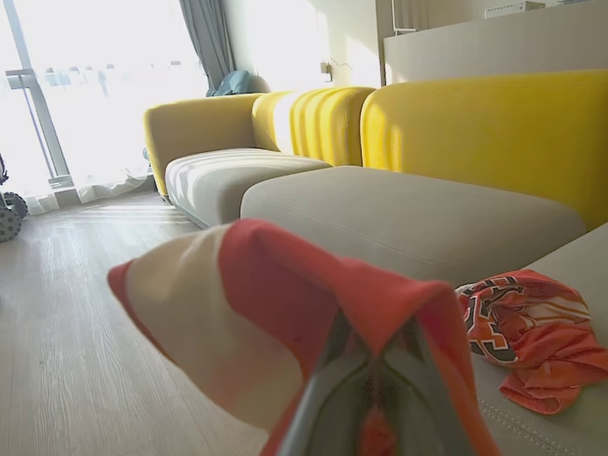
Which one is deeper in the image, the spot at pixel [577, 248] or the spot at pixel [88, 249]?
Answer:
the spot at pixel [88, 249]
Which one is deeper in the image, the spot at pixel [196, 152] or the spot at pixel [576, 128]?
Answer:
the spot at pixel [196, 152]
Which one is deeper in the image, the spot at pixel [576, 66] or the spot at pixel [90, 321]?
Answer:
the spot at pixel [90, 321]
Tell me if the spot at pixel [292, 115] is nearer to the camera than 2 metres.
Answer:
no
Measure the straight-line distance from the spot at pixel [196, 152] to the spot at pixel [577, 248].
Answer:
2.65 metres
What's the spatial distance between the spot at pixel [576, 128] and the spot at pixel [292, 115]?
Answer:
1.74 metres
